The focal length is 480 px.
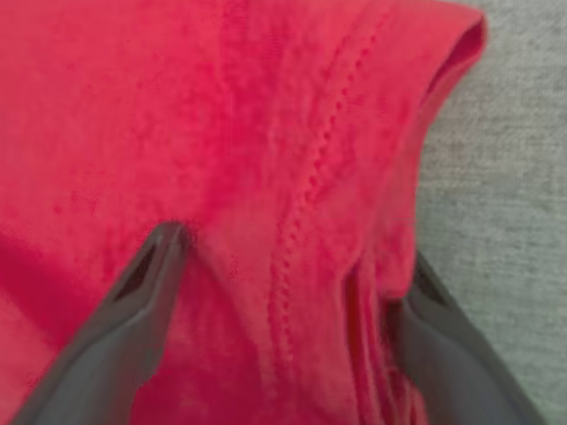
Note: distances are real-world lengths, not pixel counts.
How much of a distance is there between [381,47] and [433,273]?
1.67 inches

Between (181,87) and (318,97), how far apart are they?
34 mm

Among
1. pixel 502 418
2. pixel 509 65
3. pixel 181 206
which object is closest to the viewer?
pixel 502 418

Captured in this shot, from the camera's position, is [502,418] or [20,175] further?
[20,175]

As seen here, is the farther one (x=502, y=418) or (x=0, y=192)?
(x=0, y=192)

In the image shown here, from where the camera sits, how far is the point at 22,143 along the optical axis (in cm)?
12.0

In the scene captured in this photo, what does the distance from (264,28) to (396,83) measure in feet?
0.096

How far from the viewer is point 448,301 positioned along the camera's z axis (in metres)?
0.086

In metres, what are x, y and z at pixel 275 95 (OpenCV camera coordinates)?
(-0.002, -0.023, 0.095)

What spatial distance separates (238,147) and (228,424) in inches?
2.63

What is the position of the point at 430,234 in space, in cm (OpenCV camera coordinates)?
(2.9, 0.4, 9.6)

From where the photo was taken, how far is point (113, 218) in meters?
0.115

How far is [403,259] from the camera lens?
0.091 m

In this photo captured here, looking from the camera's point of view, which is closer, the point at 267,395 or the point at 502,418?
the point at 502,418

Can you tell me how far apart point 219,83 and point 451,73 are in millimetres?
47

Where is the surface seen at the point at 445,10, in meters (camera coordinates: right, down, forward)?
(0.028, -0.036, 0.084)

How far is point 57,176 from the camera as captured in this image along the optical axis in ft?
0.387

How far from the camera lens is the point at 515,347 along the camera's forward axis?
0.094 m

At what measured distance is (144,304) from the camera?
0.083 meters

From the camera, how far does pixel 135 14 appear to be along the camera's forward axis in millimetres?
105

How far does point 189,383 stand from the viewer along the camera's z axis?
0.116m

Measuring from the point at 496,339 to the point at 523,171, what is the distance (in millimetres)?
33

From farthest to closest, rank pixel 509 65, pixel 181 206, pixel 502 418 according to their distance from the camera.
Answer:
pixel 181 206
pixel 509 65
pixel 502 418
